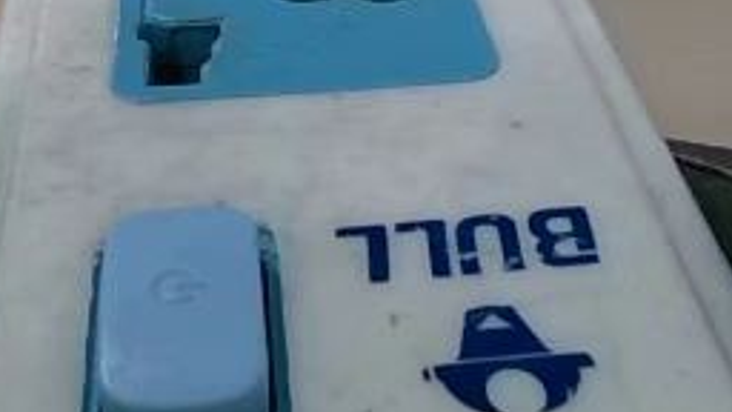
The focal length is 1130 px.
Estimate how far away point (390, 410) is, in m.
0.07
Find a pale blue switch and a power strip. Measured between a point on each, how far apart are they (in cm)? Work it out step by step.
Pale blue switch: pixel (181, 364), depth ≈ 6.5 cm
Power strip: pixel (344, 347), depth ≈ 6.8 cm
Offset across the image ≈ 1.0 cm
Depth offset = 6.8 - 6.5 = 0.3 cm
Total distance = √(offset across the image² + depth offset²) = √(1.0² + 0.3²) = 1.0 cm
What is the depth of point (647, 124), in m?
0.08
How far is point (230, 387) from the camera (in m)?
0.06
